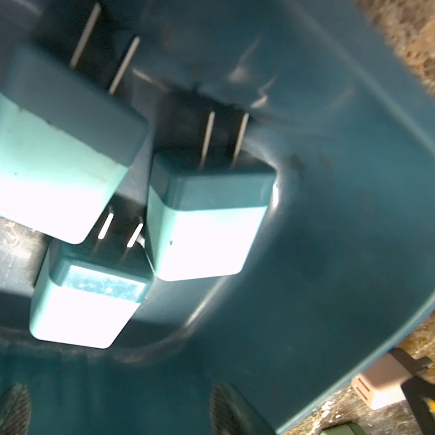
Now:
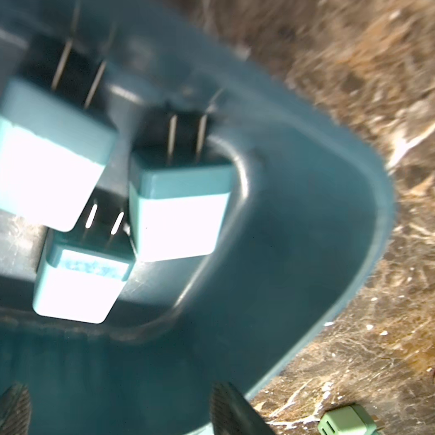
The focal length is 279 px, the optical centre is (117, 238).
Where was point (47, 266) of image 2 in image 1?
[50, 284]
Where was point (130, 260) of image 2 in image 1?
[148, 279]
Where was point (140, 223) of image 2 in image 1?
[164, 237]
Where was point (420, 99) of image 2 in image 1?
out of view
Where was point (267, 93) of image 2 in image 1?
[387, 78]
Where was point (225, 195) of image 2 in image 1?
[263, 209]
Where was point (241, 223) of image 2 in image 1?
[267, 239]
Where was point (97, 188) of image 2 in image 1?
[115, 194]
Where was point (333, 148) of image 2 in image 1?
out of view
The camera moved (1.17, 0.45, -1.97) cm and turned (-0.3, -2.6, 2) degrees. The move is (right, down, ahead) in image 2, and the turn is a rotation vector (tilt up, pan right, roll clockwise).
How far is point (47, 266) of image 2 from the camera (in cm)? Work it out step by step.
In image 1: (50, 284)
Lens distortion: small
Corrected for the turn = (50, 284) rotated by (0.3, 2.6, -2) degrees = (65, 284)
Disparity in x = 65 - 47 = 18 px
Pixels from centre = 65 - 117 = -52 px
Depth = (focal length · move right - pixels from centre · move ahead) / disparity = (279 · 1.17 - (-52) · (-1.97)) / 18 = (326.43 - 102.44) / 18 = 223.99 / 18 = 12.4 cm
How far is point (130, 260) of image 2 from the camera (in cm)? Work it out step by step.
In image 1: (148, 279)
Lens distortion: small
Corrected for the turn = (148, 279) rotated by (0.3, 2.6, -2) degrees = (162, 276)
Disparity in x = 162 - 130 = 32 px
Pixels from centre = 162 - 117 = 45 px
Depth = (focal length · move right - pixels from centre · move ahead) / disparity = (279 · 1.17 - 45 · (-1.97)) / 32 = (326.43 - (-88.65)) / 32 = 415.08 / 32 = 13.0 cm
